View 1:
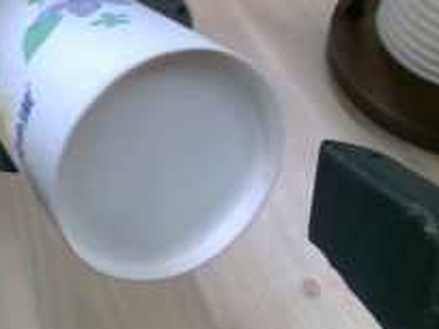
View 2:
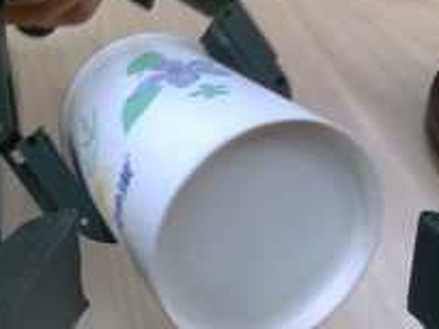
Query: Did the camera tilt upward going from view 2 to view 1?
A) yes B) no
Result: B) no
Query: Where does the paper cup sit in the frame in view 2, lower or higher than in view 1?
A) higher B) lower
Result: B) lower
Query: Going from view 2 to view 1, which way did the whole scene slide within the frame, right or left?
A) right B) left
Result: B) left
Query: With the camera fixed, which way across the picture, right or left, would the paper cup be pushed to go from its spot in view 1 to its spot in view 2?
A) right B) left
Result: A) right
